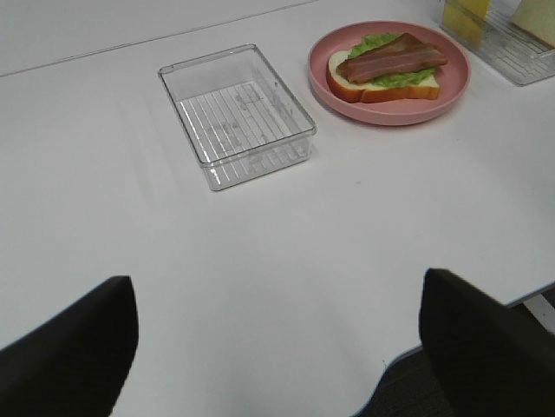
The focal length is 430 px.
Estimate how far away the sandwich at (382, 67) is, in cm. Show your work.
Actual size ≈ 15.0 cm
Opposite edges: (327, 70), (443, 64)
Size in pixels = √((443 − 327)² + (70 − 64)²) = 116 px
Distance = focal length × actual size / size in pixels = 430 × 15.0 / 116 = 55.6 cm
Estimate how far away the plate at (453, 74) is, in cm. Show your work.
Actual size ≈ 20.3 cm
Opposite edges: (309, 72), (470, 72)
Size in pixels = 470 − 309 = 161 px
Distance = focal length × actual size / size in pixels = 430 × 20.3 / 161 = 54.2 cm
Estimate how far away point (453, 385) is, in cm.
10.3
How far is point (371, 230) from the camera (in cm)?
42.8
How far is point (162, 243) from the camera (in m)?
0.426
